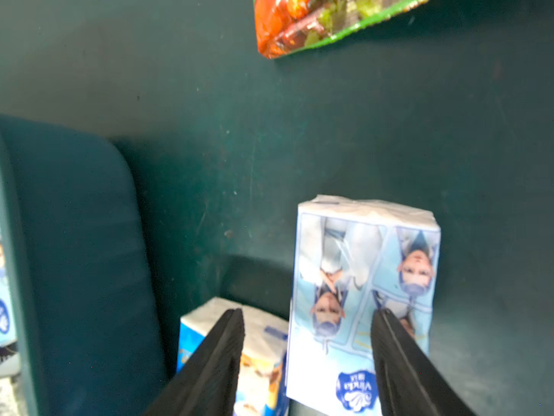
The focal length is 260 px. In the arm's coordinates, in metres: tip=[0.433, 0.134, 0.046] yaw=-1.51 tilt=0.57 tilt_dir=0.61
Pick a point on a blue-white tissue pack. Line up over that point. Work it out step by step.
Blue-white tissue pack: at (366, 263)
Spot straight below the gripper: (300, 326)
Error right in the image ≈ 0.024 m
Error up in the image ≈ 0.025 m
Image right, in the arm's axes = (cos(yaw), sin(yaw)) = (cos(-1.51), sin(-1.51)) = (0.061, -0.998)
Image up, in the arm's axes = (-sin(yaw), cos(yaw)) = (0.998, 0.061)
Move = error right × image right + error up × image up = 0.024 × (0.061, -0.998) + 0.025 × (0.998, 0.061) = (0.026, -0.022) m
Target = tip + move = (0.433, 0.134) + (0.026, -0.022) = (0.459, 0.112) m
Length of the move = √(0.026² + (-0.022)²) = 0.034 m
Lined up already (within 0.02 m)? 0.034 ≥ 0.02, so no
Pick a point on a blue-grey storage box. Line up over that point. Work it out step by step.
Blue-grey storage box: at (93, 369)
Spot straight below the gripper: (300, 326)
Error right in the image ≈ -0.091 m
Error up in the image ≈ -0.025 m
Image right, in the arm's axes = (cos(yaw), sin(yaw)) = (cos(-1.51), sin(-1.51)) = (0.061, -0.998)
Image up, in the arm's axes = (-sin(yaw), cos(yaw)) = (0.998, 0.061)
Move = error right × image right + error up × image up = -0.091 × (0.061, -0.998) + (-0.025) × (0.998, 0.061) = (-0.031, 0.089) m
Target = tip + move = (0.433, 0.134) + (-0.031, 0.089) = (0.402, 0.223) m
Length of the move = √((-0.031)² + 0.089²) = 0.094 m
Lined up already (within 0.02 m)? 0.094 ≥ 0.02, so no
